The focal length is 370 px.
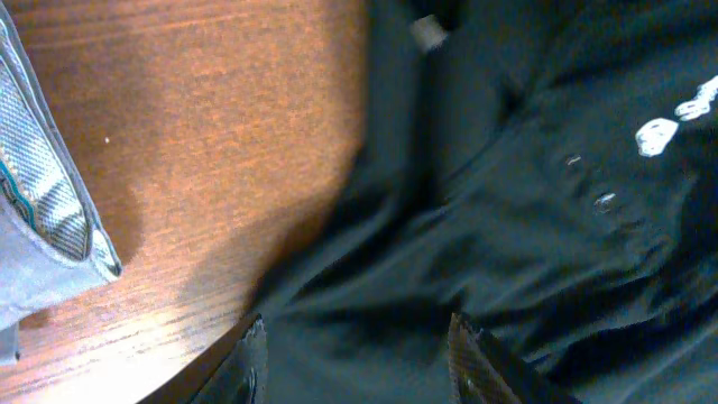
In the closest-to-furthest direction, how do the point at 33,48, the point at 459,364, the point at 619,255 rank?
the point at 459,364 < the point at 33,48 < the point at 619,255

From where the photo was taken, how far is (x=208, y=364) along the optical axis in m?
0.067

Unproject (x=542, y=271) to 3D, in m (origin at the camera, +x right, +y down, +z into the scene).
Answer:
(0.120, 0.045, 0.240)

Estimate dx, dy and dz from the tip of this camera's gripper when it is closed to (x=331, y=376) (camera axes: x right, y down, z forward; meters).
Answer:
(-0.017, 0.071, 0.125)

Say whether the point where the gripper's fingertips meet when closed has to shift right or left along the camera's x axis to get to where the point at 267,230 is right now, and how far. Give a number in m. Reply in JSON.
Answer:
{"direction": "left", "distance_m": 0.051}

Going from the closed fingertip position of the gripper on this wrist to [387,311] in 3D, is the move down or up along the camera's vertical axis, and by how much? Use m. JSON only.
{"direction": "down", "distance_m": 0.033}

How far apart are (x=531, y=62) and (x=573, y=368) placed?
21.2cm

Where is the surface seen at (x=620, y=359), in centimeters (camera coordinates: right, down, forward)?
(18.6, 11.2, 25.8)

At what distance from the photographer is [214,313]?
20.4 cm

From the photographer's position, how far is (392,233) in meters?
0.214

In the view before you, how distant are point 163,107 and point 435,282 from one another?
180 mm

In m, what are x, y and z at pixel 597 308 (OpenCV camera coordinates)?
(0.164, 0.073, 0.251)

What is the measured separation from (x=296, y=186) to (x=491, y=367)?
0.153m

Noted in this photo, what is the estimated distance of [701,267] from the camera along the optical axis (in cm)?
25.5

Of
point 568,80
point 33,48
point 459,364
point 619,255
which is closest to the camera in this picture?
point 459,364

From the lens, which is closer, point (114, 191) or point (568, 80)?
point (114, 191)

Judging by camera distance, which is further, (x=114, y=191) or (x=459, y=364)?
(x=114, y=191)

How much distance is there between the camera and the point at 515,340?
0.800 ft

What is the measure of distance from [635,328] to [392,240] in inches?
7.86

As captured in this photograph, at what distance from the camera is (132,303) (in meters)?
0.195

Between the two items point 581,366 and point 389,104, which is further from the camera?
point 581,366

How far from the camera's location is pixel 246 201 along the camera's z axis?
0.647ft

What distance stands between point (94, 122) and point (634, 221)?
1.070ft

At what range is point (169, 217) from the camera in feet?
0.628

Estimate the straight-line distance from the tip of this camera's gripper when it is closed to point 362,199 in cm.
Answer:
11.9

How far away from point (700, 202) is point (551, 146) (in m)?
0.122

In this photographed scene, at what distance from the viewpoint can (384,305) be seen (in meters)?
0.222
